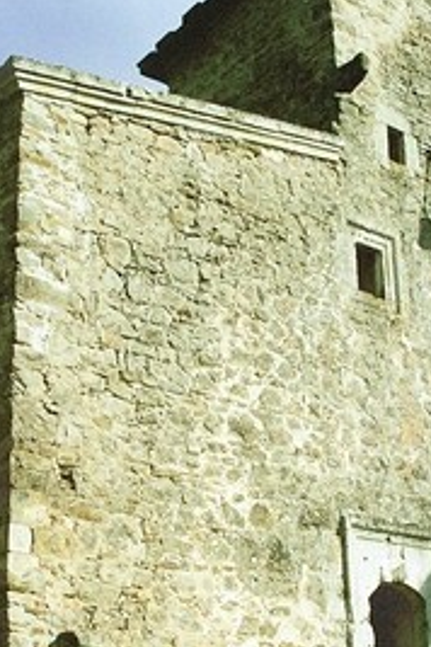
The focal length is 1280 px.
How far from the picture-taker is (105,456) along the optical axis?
10.2 metres

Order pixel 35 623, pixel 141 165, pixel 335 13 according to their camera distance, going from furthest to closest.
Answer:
pixel 335 13 → pixel 141 165 → pixel 35 623

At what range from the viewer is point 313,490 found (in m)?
11.6

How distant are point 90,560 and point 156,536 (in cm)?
67

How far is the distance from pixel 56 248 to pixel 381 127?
4.94m

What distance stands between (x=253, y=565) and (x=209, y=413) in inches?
53.1

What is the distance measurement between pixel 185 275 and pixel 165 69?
20.6ft

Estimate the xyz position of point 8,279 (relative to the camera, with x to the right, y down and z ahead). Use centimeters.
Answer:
(-165, -35, 1018)

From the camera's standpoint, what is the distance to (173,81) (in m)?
16.7

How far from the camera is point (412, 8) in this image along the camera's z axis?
594 inches

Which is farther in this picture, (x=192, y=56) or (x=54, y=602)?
(x=192, y=56)

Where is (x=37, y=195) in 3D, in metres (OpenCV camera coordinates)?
(-1.45, -1.05, 10.47)

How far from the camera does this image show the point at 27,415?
9.82 m

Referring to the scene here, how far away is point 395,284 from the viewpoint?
523 inches

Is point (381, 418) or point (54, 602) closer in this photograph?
point (54, 602)

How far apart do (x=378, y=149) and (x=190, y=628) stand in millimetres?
5943

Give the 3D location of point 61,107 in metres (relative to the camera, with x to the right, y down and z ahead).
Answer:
(-1.30, -1.82, 10.84)

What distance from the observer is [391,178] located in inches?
540

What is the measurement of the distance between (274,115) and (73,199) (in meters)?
4.42

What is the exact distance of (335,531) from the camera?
38.1ft

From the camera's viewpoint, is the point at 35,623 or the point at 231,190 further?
the point at 231,190

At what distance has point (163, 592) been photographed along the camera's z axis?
400 inches

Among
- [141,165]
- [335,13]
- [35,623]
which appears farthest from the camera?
[335,13]
